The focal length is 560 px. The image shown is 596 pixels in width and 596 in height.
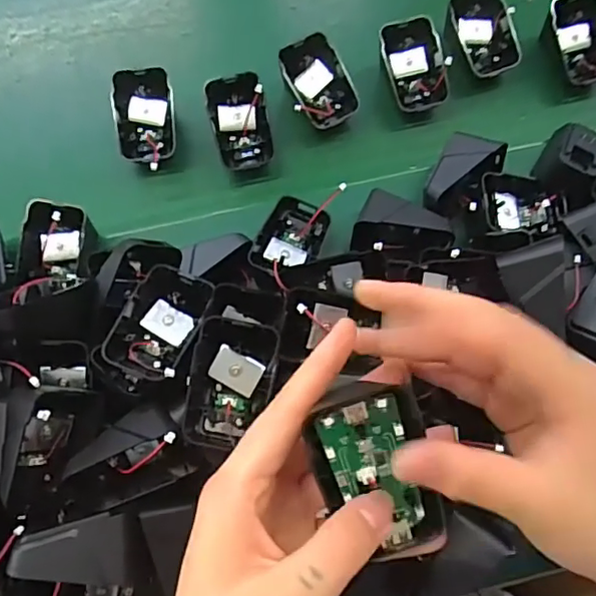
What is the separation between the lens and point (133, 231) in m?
0.434

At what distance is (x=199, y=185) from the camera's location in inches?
17.74

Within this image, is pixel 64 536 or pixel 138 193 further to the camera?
pixel 138 193

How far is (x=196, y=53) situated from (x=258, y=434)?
1.235 feet

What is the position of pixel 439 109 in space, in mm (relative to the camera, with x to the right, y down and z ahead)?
(117, -155, 465)

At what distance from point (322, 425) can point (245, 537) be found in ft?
0.164

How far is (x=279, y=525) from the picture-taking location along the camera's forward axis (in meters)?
0.236

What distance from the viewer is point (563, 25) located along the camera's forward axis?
461mm

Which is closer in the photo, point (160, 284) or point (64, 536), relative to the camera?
point (64, 536)

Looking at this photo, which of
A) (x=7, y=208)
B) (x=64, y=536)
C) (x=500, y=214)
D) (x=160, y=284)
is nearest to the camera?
(x=64, y=536)

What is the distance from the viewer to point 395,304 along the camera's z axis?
0.229 m

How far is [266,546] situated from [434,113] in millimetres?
375

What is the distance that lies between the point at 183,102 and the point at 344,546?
381 mm

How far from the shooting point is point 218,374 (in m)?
0.314

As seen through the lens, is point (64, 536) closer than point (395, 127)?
Yes

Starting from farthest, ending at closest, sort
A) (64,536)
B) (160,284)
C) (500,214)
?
(500,214), (160,284), (64,536)

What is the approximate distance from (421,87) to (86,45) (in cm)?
28.7

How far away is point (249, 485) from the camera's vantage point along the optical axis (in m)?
0.211

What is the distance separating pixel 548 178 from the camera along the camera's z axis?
15.99 inches

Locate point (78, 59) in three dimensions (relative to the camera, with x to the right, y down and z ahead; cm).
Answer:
(-18.7, -20.3, 47.9)

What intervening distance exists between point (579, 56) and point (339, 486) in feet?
1.356

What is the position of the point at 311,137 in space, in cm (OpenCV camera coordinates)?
(1.1, -13.2, 46.2)

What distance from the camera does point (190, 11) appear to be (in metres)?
0.495
